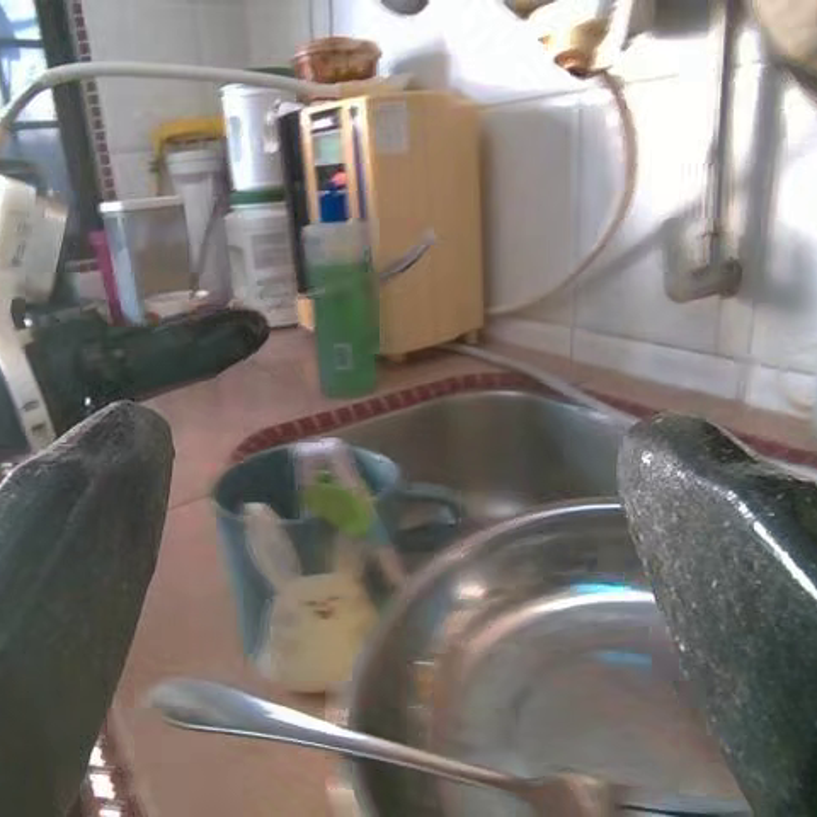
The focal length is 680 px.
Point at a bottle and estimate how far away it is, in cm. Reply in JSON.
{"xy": [336, 247], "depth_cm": 65.7}
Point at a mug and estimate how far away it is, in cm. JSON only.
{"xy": [262, 477], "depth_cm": 33.4}
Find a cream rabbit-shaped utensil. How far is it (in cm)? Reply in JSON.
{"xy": [324, 617], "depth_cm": 28.3}
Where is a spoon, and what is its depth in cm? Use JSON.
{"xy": [191, 705], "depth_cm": 20.6}
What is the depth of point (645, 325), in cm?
67.1
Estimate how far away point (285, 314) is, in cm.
101.1
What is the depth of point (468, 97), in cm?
80.4
